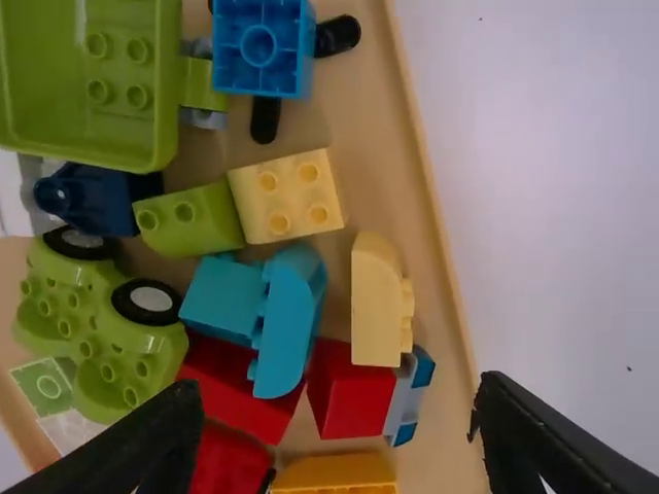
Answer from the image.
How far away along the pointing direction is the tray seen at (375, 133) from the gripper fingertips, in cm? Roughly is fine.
Still 10cm.

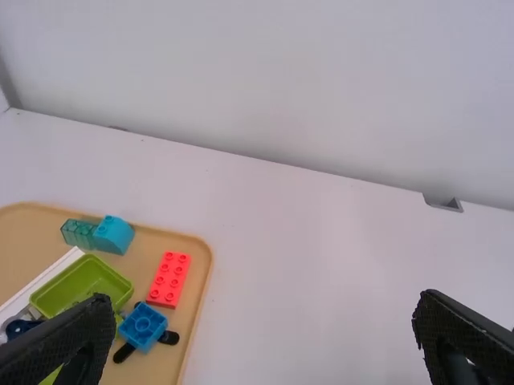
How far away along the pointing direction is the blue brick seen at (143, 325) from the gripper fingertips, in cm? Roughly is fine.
Still 14cm.

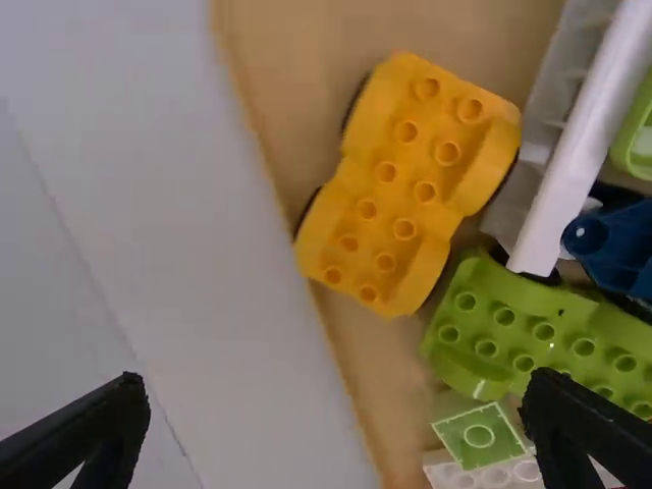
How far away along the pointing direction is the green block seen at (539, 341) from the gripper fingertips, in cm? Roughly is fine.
Still 5cm.

